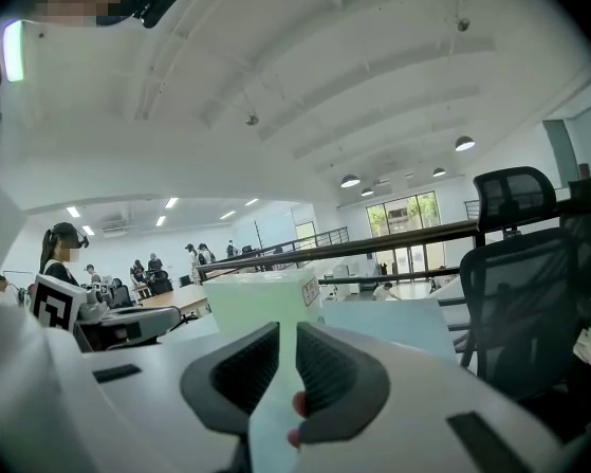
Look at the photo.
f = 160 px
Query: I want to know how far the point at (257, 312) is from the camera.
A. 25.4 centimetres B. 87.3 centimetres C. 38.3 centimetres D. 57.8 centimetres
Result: A. 25.4 centimetres
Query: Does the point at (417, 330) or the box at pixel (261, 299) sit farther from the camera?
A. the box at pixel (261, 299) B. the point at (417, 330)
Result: B. the point at (417, 330)
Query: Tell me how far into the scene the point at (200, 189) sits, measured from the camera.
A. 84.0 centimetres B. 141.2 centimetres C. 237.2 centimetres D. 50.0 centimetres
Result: C. 237.2 centimetres
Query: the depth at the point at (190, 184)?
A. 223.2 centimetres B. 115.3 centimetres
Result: A. 223.2 centimetres
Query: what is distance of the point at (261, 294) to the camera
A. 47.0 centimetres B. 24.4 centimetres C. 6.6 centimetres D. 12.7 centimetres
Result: B. 24.4 centimetres
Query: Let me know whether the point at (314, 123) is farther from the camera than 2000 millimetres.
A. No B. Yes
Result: B. Yes
